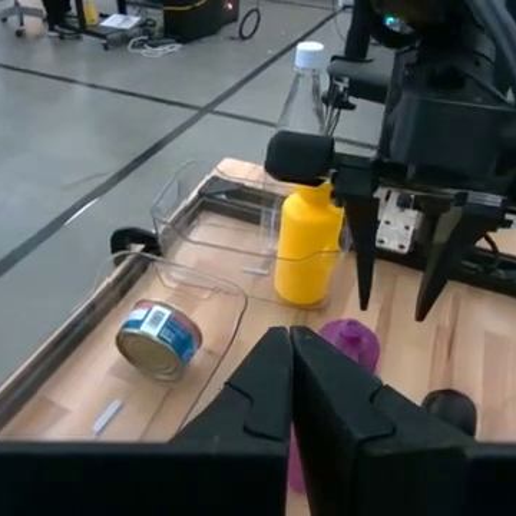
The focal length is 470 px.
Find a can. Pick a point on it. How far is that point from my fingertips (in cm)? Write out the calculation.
Where the fingertips would meet: pixel (290, 343), depth ≈ 11.0 cm
Can: pixel (159, 336), depth ≈ 45.8 cm
Ahead = object depth − fingertip depth = 45.8 − 11.0 = 34.8 cm
Right of the fingertips ≈ -9.7 cm
Down from the fingertips ≈ 5.4 cm
Distance = √(ahead² + right² + down²) = √(34.8² + (-9.7)² + 5.4²) = 36.5 cm
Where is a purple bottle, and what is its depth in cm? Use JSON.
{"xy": [347, 334], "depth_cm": 32.6}
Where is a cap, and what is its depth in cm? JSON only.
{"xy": [308, 55], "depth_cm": 50.9}
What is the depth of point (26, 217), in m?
2.201
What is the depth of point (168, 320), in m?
0.470
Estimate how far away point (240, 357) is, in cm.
54.2
